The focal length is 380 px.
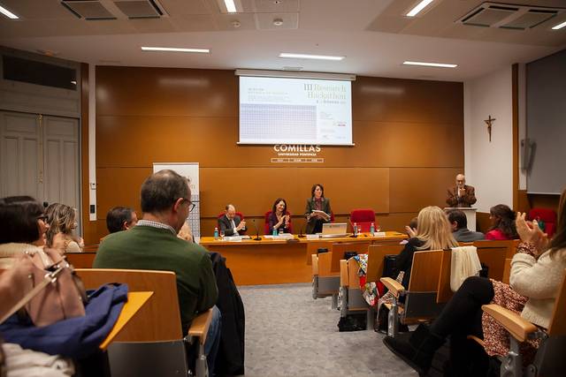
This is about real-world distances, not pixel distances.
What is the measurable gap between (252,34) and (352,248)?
343 centimetres

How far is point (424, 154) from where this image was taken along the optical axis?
316 inches

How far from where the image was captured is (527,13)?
4.84 metres

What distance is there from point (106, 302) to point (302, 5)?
438 centimetres

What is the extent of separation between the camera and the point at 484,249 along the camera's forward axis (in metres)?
2.89

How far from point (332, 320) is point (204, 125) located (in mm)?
4534

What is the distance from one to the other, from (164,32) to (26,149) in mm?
3028

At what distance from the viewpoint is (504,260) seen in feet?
9.80

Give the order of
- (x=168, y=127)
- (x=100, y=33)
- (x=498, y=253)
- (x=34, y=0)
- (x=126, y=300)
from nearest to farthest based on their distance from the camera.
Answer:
(x=126, y=300) < (x=498, y=253) < (x=34, y=0) < (x=100, y=33) < (x=168, y=127)

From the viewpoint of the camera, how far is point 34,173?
6230mm

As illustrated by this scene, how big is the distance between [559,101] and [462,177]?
6.21ft

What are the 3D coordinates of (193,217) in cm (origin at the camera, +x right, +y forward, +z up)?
(-160, 684, -52)

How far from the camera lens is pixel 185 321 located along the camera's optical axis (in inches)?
66.9

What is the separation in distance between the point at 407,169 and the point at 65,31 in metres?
6.39

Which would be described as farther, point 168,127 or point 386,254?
point 168,127

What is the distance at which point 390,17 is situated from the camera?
16.1ft

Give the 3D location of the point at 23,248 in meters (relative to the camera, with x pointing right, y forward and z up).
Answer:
(-0.91, 1.34, -0.21)

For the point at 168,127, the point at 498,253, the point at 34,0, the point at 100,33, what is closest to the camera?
the point at 498,253

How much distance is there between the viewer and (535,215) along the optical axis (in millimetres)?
6504

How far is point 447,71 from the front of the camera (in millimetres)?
7336

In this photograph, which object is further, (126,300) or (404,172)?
(404,172)

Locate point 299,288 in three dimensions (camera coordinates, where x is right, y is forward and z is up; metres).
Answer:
(0.23, 5.28, -1.37)

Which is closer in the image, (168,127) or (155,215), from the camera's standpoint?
(155,215)
